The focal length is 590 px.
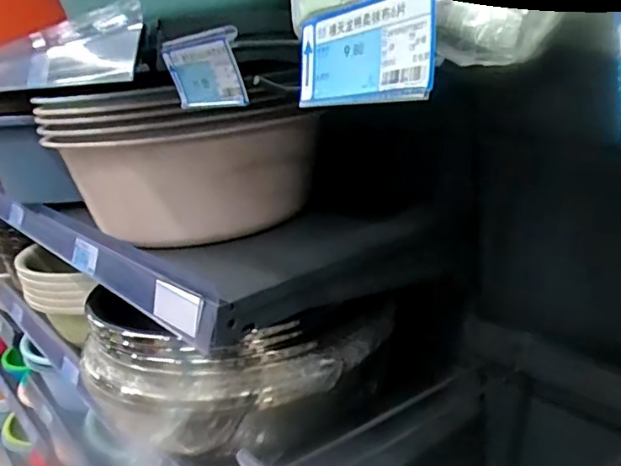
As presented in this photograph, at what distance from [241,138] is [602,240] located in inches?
15.35

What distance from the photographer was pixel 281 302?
53.7 cm

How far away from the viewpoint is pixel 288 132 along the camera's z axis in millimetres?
681

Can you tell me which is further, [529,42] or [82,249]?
[82,249]

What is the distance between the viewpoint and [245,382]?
23.94 inches

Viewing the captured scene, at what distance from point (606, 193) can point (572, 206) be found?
35 millimetres

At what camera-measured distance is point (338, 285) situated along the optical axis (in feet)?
1.87

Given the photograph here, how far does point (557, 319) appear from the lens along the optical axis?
63.1 centimetres

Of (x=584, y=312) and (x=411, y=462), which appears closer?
(x=584, y=312)

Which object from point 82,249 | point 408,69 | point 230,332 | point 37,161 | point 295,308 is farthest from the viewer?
point 37,161

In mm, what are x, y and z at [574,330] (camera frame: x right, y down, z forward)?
(281, 104, 625)

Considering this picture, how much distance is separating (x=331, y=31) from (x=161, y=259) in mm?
438

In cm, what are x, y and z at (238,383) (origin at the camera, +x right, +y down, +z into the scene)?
(-7.4, 15.6, 60.6)

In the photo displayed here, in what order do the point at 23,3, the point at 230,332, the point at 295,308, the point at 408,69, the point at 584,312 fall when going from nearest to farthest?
the point at 408,69
the point at 230,332
the point at 295,308
the point at 584,312
the point at 23,3

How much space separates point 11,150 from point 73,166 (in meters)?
0.43

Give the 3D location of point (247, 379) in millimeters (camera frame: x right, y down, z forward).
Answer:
(-66, 155, 619)

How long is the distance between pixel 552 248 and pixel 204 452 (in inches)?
18.47

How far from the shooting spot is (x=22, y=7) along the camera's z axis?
120.6cm

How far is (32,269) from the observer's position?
113.3cm

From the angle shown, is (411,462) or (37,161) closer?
(411,462)

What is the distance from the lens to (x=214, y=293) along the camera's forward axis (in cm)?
50.0

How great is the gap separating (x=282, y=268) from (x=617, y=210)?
1.097ft

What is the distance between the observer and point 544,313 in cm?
63.7
